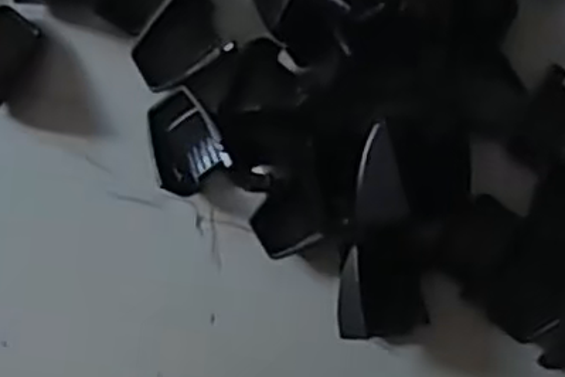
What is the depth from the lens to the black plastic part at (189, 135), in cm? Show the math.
Edges: (160, 100), (201, 192)
Real size across the view ≈ 2.4 cm
Size in the image = √((201 - 160)² + (192 - 100)²) = 101 px
Focal length ≈ 870 px
Depth = focal length × real size / size in the image = 870 × 2.4 / 101 = 20.7 cm
